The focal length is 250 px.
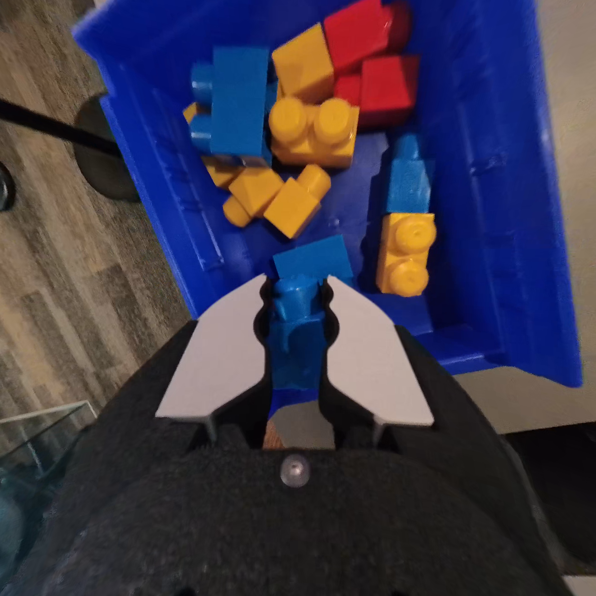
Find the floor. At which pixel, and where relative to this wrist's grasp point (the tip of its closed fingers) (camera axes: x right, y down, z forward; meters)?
(64, 258), offset (-1.140, -0.185, 1.079)

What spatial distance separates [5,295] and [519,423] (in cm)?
212.0

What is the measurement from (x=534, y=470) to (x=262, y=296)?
44.8cm

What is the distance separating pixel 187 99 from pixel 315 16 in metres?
0.113

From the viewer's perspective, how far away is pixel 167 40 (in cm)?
15.9

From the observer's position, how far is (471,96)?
146 millimetres

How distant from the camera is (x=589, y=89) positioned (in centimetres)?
18.3

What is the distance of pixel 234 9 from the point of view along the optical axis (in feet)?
0.502

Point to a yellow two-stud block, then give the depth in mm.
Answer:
(406, 255), 194 mm

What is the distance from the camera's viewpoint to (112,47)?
152 mm

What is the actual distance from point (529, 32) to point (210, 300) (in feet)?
0.714

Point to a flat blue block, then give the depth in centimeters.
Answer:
[311, 259], 21.7 centimeters

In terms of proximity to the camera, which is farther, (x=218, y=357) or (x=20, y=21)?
(x=20, y=21)

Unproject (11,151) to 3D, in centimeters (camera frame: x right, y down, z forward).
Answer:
(-128.5, -65.7, 112.2)

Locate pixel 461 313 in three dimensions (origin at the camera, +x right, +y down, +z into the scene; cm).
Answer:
(15.3, 1.4, 23.4)

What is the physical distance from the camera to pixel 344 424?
0.072 metres

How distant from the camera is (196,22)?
6.07 inches

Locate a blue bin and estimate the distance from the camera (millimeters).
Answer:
[503,180], 144 millimeters

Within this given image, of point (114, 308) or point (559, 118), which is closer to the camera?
point (559, 118)

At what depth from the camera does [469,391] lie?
256 mm
